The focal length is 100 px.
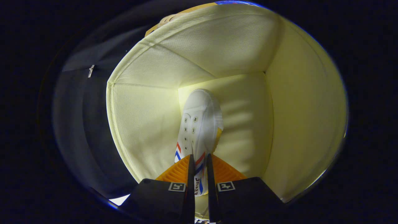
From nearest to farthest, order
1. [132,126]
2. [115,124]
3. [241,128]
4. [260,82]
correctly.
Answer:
[115,124] → [132,126] → [260,82] → [241,128]

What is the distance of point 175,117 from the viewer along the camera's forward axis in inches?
8.33

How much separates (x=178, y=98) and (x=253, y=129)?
17.3 cm

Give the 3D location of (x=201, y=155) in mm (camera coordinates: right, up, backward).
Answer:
(0, -61, -129)

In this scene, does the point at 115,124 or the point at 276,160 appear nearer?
the point at 115,124

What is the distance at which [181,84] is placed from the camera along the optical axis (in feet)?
0.620

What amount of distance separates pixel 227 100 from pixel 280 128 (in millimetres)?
116

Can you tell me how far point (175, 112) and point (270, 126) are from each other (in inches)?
7.78

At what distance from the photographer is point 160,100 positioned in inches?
6.82

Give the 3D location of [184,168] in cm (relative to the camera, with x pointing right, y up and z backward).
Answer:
(-1.9, -7.0, -10.3)

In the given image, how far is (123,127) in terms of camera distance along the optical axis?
0.350ft

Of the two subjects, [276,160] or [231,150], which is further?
[231,150]

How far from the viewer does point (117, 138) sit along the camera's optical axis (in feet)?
0.317

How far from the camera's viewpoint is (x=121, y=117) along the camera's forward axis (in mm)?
104

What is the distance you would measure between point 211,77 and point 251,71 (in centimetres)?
7.8

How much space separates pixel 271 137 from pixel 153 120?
22.7 cm

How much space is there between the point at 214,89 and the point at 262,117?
4.32 inches

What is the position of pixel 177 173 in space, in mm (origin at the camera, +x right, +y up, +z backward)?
(-26, -71, -91)

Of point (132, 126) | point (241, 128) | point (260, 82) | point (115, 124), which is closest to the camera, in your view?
point (115, 124)

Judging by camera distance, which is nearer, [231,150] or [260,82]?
[260,82]

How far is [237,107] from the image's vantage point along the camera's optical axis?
18.4 cm

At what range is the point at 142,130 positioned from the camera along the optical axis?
0.448 ft

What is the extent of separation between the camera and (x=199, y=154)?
0.425 feet
